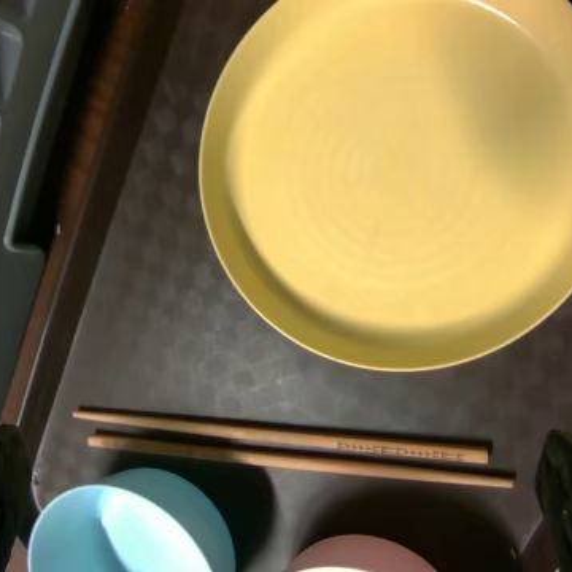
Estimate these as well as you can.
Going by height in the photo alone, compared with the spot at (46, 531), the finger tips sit higher.
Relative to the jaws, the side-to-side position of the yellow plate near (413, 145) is 6.3 centimeters right.
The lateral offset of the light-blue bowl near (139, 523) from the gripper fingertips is 8.6 centimeters left.
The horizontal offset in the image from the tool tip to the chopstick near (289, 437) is 0.6 centimeters right.
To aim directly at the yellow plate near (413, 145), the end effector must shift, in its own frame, up.
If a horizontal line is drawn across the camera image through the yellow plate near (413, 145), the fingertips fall below it.
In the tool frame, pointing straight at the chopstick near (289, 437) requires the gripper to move down.
